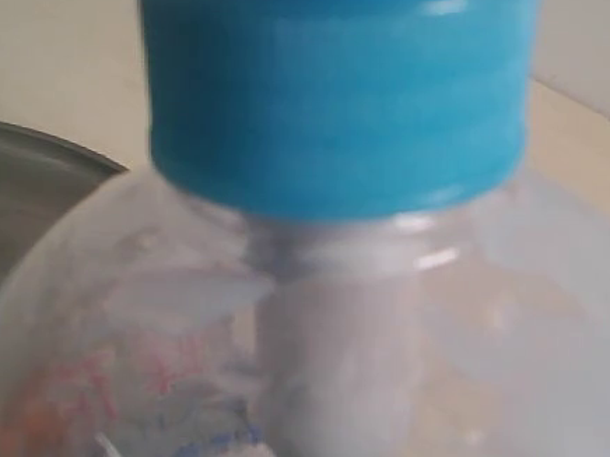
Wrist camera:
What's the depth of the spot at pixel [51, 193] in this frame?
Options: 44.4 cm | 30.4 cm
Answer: 30.4 cm
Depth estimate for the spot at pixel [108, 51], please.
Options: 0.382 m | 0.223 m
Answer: 0.382 m
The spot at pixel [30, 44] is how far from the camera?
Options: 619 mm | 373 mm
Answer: 373 mm
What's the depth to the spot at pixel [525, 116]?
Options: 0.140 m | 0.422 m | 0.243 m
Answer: 0.422 m
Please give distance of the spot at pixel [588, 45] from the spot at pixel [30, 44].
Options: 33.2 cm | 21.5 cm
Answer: 33.2 cm
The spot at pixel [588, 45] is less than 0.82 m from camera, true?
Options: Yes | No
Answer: Yes
